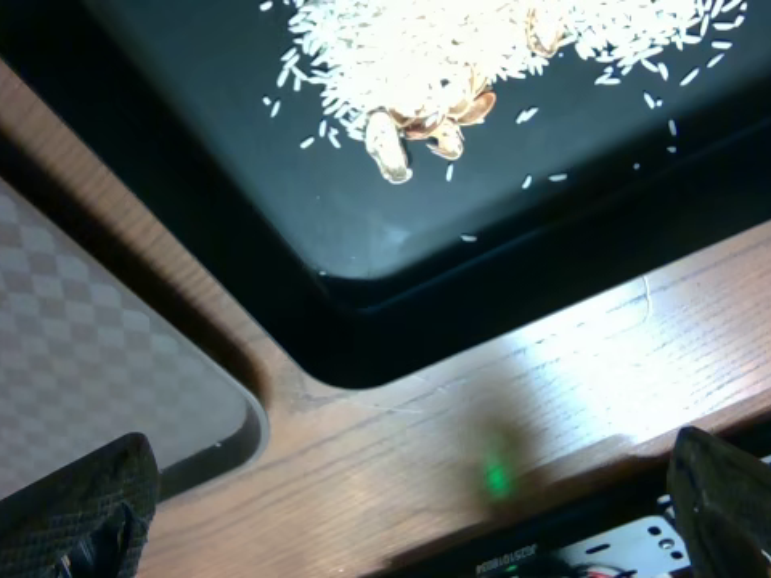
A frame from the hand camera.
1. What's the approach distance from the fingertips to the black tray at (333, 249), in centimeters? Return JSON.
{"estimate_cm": 13.6}
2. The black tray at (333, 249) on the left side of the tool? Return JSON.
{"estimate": true}
